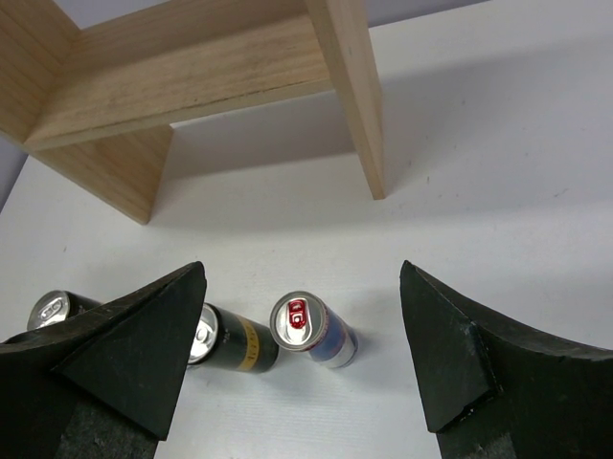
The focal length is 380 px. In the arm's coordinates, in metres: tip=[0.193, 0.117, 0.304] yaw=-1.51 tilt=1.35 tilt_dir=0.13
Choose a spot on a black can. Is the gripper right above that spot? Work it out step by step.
Black can: pixel (231, 341)
Spot straight below the gripper: (400, 363)
Gap right in the picture ≈ -0.137 m
Gap up in the picture ≈ 0.009 m
Picture right, in the arm's axes = (cos(yaw), sin(yaw)) = (cos(-1.51), sin(-1.51)) = (0.061, -0.998)
Picture up, in the arm's axes = (-sin(yaw), cos(yaw)) = (0.998, 0.061)
Move = gap right × picture right + gap up × picture up = -0.137 × (0.061, -0.998) + 0.009 × (0.998, 0.061) = (0.001, 0.137) m
New position = tip + move = (0.193, 0.117) + (0.001, 0.137) = (0.194, 0.254) m
Distance to move = √(0.001² + 0.137²) = 0.137 m
Lined up (within 0.02 m)? 0.137 ≥ 0.02, so no
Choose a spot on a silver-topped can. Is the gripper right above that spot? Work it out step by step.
Silver-topped can: pixel (305, 325)
Spot straight below the gripper: (400, 363)
Gap right in the picture ≈ -0.061 m
Gap up in the picture ≈ 0.018 m
Picture right, in the arm's axes = (cos(yaw), sin(yaw)) = (cos(-1.51), sin(-1.51)) = (0.061, -0.998)
Picture up, in the arm's axes = (-sin(yaw), cos(yaw)) = (0.998, 0.061)
Move = gap right × picture right + gap up × picture up = -0.061 × (0.061, -0.998) + 0.018 × (0.998, 0.061) = (0.014, 0.062) m
New position = tip + move = (0.193, 0.117) + (0.014, 0.062) = (0.207, 0.179) m
Distance to move = √(0.014² + 0.062²) = 0.064 m
Lined up (within 0.02 m)? 0.064 ≥ 0.02, so no
